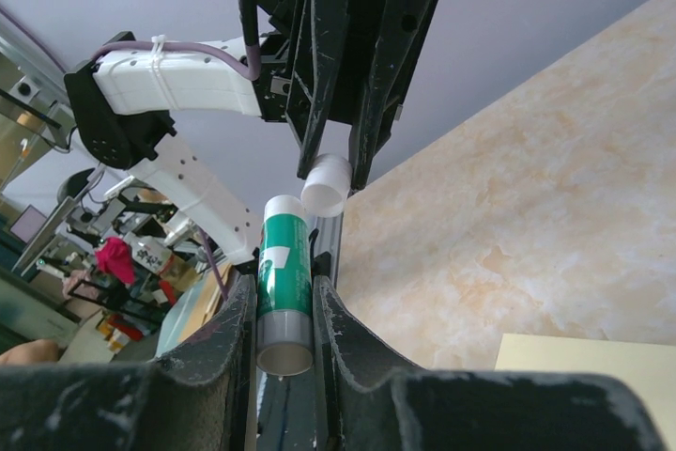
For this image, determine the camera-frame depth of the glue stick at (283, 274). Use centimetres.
About 13.8cm.

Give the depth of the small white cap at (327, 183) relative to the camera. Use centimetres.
About 16.7cm.

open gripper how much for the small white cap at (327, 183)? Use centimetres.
About 1.8cm.

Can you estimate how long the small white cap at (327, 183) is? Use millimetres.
About 27mm.

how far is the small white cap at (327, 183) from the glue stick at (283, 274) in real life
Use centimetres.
About 4.8cm.

